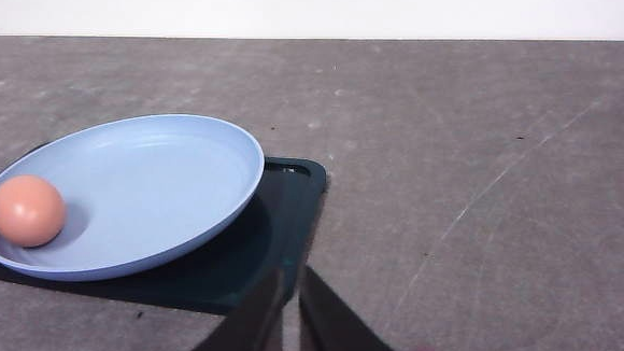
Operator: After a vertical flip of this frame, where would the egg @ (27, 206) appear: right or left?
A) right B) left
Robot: B) left
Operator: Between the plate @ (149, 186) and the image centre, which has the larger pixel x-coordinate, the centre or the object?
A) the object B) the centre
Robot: B) the centre
